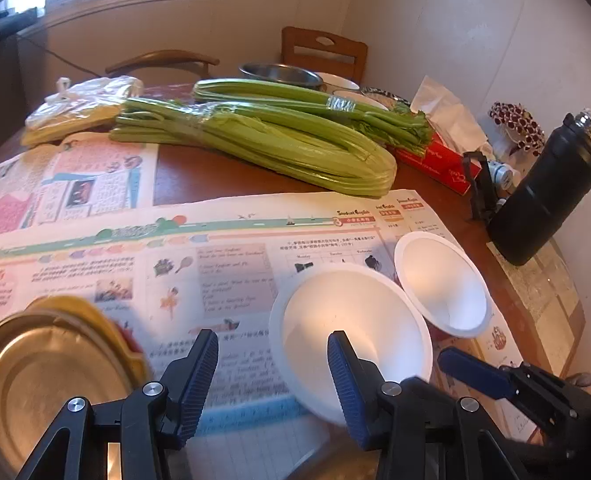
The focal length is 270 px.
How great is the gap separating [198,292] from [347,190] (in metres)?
0.209

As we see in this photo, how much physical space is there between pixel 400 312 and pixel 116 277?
0.221 metres

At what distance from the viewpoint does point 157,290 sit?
19.0 centimetres

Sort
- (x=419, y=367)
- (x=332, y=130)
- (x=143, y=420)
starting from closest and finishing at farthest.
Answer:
(x=143, y=420) → (x=419, y=367) → (x=332, y=130)

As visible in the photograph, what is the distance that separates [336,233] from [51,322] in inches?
10.22

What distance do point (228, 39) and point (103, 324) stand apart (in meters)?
1.280

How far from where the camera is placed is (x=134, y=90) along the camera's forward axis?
1.221ft

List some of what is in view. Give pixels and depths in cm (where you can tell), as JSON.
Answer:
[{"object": "gold-rimmed dish", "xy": [73, 308], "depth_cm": 12.0}, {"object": "steel plate", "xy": [47, 388]}, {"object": "round wooden table", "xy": [210, 176], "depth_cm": 29.6}, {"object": "plastic bag", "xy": [78, 106], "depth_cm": 29.0}, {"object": "steel bowl", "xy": [280, 75], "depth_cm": 48.8}, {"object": "black flask", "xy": [545, 198]}]

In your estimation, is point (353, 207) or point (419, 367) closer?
point (419, 367)

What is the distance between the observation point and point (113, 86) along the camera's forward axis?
1.154 feet

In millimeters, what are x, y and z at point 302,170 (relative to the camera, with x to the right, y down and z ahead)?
(8, -82, 312)

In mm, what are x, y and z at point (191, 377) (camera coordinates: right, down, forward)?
(-35, 46, 79)

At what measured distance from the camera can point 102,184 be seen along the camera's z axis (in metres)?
0.254

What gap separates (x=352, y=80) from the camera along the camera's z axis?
3.581 ft

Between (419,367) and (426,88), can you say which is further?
(426,88)

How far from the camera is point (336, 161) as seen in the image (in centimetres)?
29.8

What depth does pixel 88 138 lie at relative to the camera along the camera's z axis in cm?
30.1

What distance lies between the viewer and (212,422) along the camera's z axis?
138 millimetres
